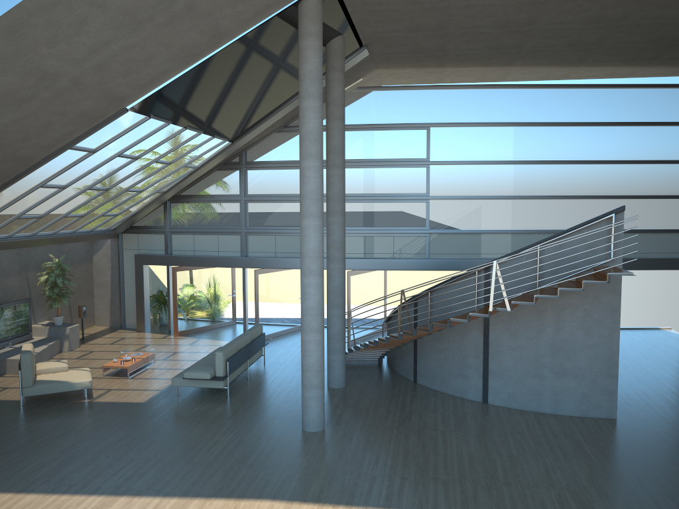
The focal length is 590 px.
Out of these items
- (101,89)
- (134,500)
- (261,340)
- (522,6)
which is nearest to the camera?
(134,500)

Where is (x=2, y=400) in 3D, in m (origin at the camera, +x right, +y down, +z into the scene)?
(-6.37, 2.77, 11.13)

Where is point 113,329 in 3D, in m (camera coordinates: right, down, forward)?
(-6.73, 2.24, 17.53)

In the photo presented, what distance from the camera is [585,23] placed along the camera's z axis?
11.3 metres

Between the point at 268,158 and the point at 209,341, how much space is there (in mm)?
5198

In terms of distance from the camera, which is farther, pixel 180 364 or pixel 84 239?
pixel 84 239

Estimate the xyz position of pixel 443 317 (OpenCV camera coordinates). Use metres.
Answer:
(2.01, 1.21, 11.40)

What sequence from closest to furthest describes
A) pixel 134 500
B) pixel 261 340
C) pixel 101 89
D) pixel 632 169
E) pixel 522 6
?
pixel 134 500 → pixel 101 89 → pixel 522 6 → pixel 261 340 → pixel 632 169

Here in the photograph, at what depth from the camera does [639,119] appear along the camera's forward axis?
1510 cm

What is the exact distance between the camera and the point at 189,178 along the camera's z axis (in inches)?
608

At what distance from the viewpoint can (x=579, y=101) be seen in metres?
15.0

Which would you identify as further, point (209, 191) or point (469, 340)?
point (209, 191)

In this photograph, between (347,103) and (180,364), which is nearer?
(180,364)

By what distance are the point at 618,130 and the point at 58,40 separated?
13312mm

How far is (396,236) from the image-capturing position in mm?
15430

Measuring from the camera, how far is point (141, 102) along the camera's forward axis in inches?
377

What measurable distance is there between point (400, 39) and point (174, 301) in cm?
924

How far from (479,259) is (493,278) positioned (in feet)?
19.4

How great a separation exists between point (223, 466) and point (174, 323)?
28.9 feet

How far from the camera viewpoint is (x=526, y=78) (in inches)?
635

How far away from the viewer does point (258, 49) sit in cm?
994

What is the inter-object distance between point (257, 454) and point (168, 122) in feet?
20.4

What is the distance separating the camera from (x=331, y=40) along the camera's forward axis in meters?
11.3
